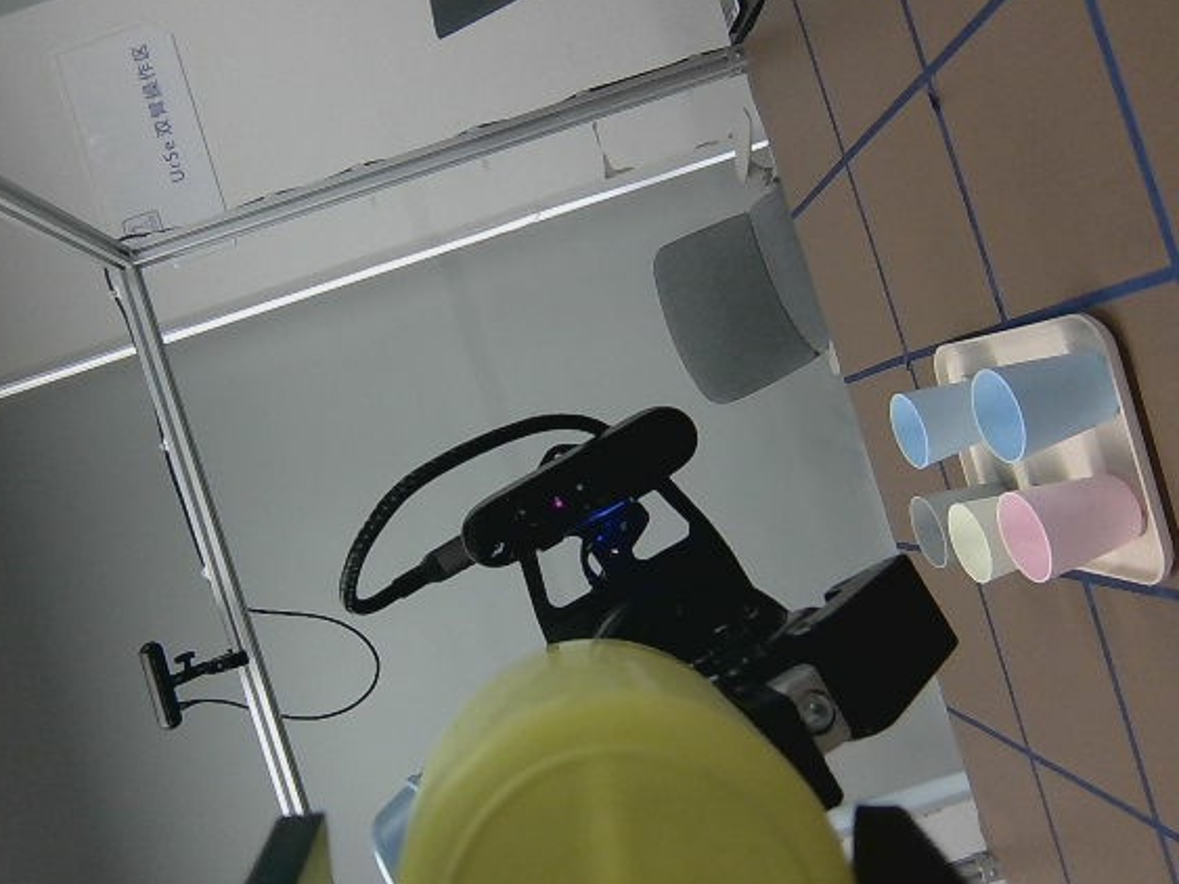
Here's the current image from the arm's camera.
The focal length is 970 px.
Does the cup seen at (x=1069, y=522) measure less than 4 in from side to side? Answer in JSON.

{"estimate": true}

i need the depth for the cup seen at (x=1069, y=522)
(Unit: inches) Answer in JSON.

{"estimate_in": 29.4}

